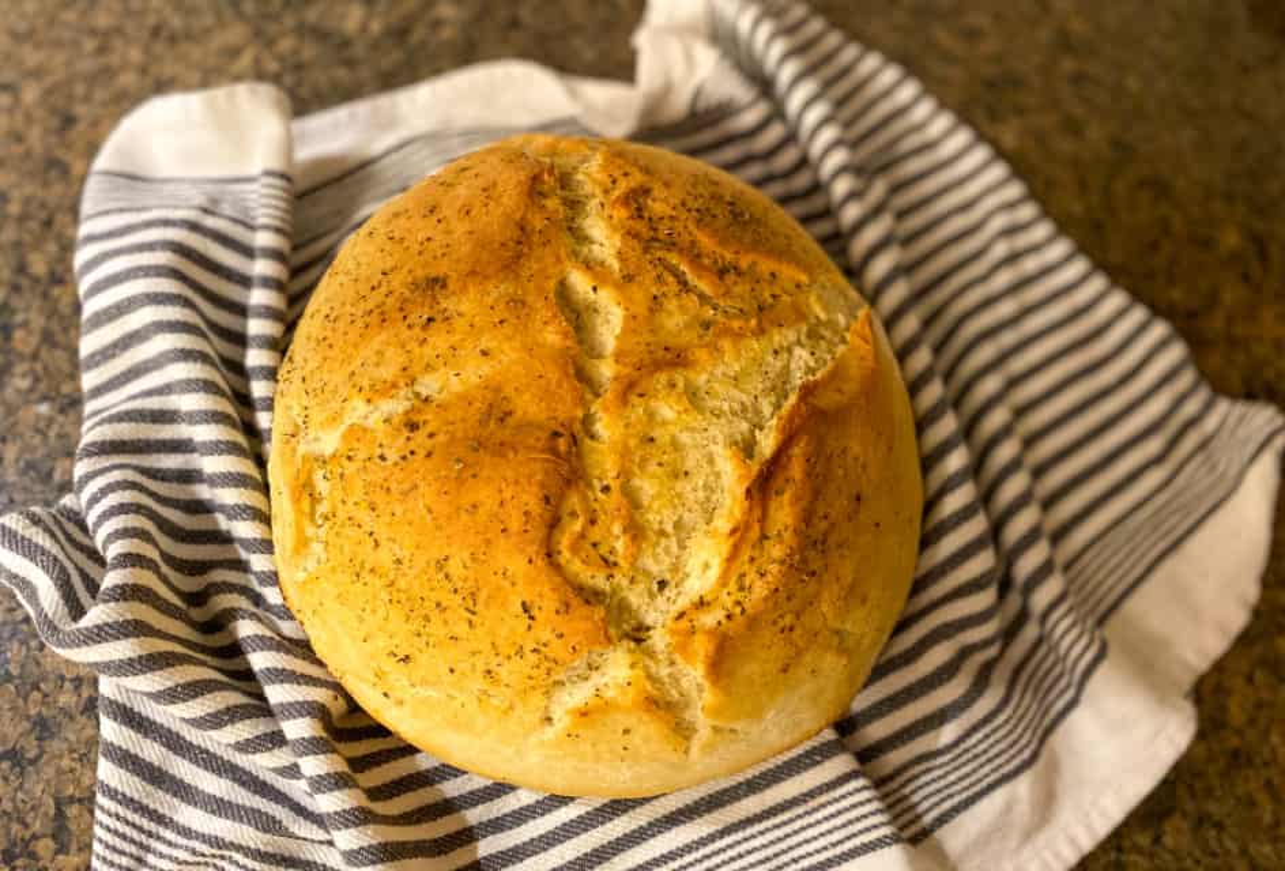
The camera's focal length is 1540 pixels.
* **the round artisan loaf at 591,468 distance from viewpoint:** 20 in
* **farther one between point 482,380 and point 71,173:** point 71,173
* **point 972,565 camera range:** 24 in
* **point 573,558 depth from viewpoint:** 20 in
* **Euclidean the round artisan loaf at 591,468–point 482,380:** 2 in
* **range point 972,565 to point 573,558:** 8 in
